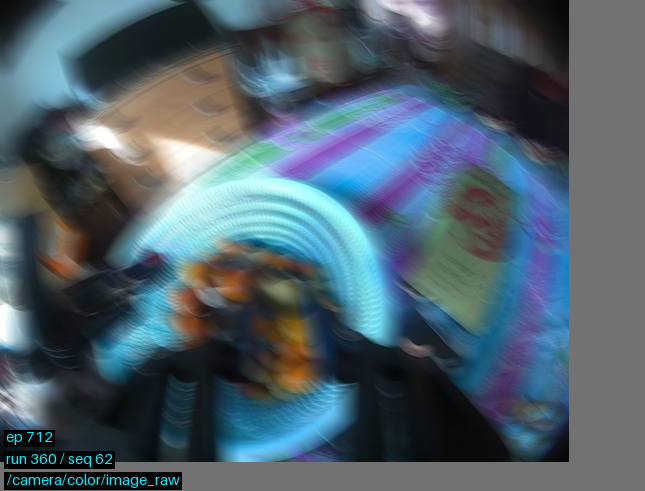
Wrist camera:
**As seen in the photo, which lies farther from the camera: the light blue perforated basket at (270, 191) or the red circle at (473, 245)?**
the light blue perforated basket

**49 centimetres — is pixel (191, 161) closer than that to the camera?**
no

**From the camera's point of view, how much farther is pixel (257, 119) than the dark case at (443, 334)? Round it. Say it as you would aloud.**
ninety-nine centimetres

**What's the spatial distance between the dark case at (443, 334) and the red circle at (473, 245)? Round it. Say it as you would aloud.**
eleven centimetres

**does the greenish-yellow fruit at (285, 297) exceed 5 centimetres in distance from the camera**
yes

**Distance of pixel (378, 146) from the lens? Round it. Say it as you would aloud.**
forty-eight centimetres

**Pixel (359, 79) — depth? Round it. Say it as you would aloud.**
one hundred thirty-one centimetres

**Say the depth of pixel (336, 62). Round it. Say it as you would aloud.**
one hundred seven centimetres

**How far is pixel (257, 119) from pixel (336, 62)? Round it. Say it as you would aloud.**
sixty-nine centimetres

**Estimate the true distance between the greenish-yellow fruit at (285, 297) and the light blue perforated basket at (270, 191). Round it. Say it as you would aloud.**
twenty centimetres

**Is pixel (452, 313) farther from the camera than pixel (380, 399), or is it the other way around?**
pixel (452, 313)

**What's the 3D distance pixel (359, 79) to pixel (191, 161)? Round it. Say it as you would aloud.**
one hundred thirty-nine centimetres

